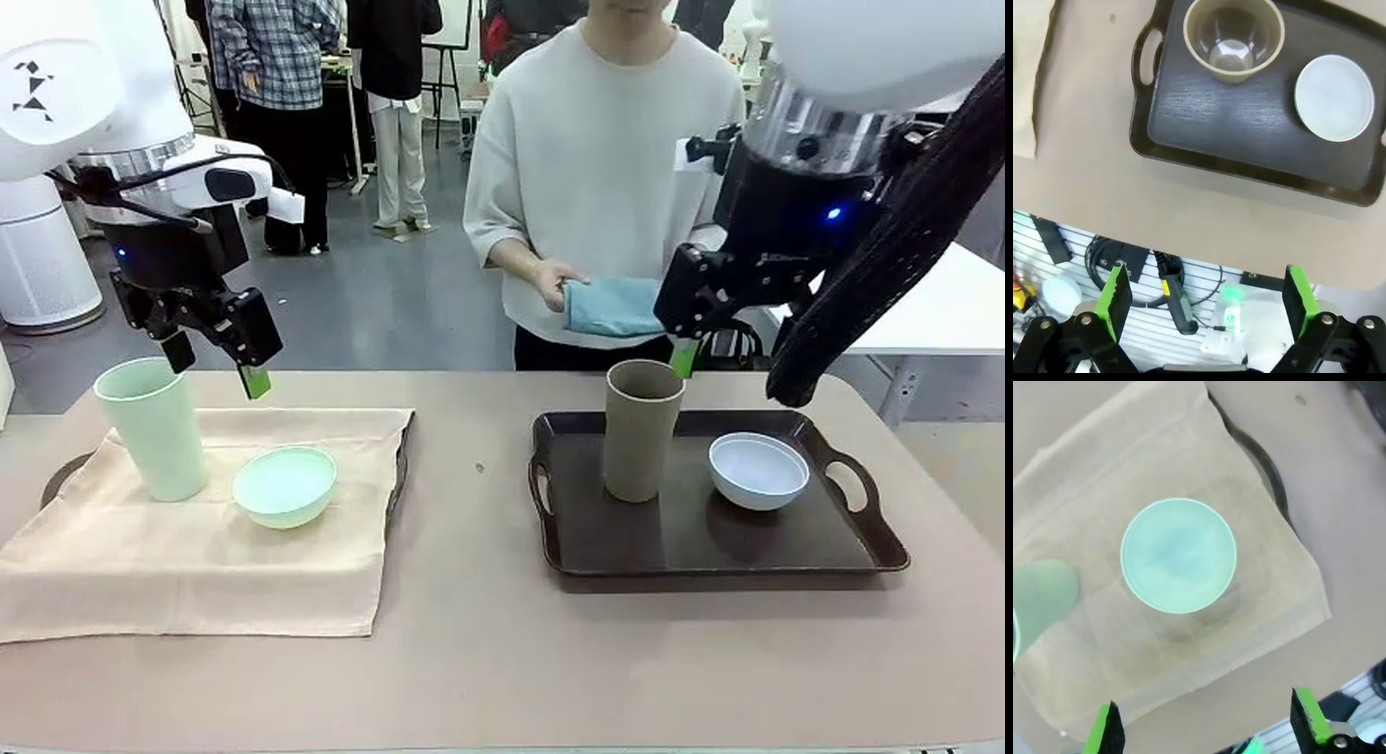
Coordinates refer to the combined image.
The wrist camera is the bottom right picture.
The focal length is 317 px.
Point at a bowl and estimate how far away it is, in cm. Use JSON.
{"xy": [1178, 554], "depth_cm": 33.8}
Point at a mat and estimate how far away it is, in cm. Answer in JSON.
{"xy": [1117, 471], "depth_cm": 33.7}
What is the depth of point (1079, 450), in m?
0.324
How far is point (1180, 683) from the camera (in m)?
0.396
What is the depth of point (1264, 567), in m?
0.345
